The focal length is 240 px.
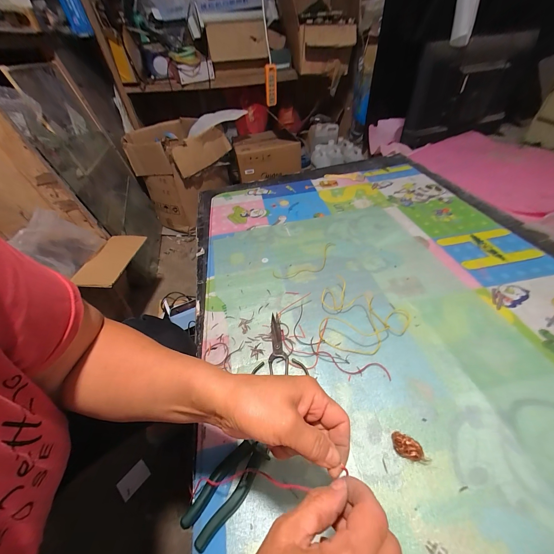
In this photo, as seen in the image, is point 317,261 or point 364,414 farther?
point 317,261

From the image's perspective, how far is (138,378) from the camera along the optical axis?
24.0cm

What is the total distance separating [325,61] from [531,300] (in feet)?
4.60

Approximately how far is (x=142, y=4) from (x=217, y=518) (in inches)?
67.51

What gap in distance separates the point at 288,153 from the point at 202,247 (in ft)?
2.56

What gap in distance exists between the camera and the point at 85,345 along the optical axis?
10.05 inches

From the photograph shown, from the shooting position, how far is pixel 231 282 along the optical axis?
25.89 inches

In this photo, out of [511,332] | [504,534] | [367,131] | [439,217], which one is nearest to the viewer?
[504,534]

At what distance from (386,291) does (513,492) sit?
1.210 ft

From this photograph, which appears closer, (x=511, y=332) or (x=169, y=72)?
(x=511, y=332)

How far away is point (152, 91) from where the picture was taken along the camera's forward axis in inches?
45.13

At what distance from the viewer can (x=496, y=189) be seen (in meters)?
1.03

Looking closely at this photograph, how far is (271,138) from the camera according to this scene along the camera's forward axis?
1351 millimetres

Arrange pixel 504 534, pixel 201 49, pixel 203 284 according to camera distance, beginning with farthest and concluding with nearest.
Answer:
pixel 201 49, pixel 203 284, pixel 504 534

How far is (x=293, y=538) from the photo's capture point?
161mm

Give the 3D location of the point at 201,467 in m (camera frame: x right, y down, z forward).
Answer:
(-0.118, 0.298, 0.379)

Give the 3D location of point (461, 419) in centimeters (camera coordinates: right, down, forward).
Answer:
(29.7, 22.9, 39.1)

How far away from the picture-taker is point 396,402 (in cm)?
41.5

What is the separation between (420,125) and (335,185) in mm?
750

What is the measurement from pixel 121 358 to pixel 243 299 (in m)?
0.37

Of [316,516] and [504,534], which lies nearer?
[316,516]

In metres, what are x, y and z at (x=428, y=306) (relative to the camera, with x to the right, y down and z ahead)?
(0.341, 0.066, 0.546)

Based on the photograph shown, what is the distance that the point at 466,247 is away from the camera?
67.3cm
